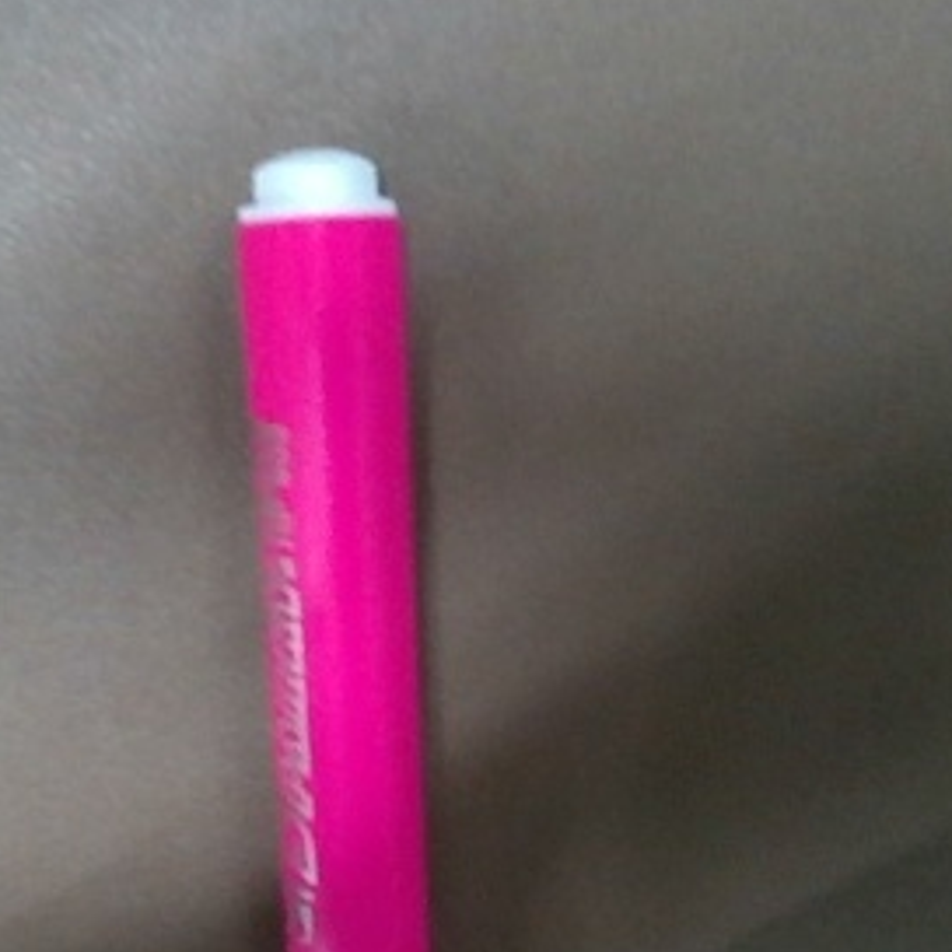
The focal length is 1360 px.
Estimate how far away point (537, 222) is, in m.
0.13
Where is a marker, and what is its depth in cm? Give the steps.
Position in the image: (334, 694)
Edges: (279, 766), (426, 757)
Apparent span = sqrt((426 - 279)**2 + (766 - 757)**2) = 147 px
Physical span ~ 1.4 cm
Distance from the camera = focal length * physical span / apparent span = 1360 * 1.4 / 147 = 13.0 cm
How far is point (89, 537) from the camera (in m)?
0.14
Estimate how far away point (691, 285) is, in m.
0.13
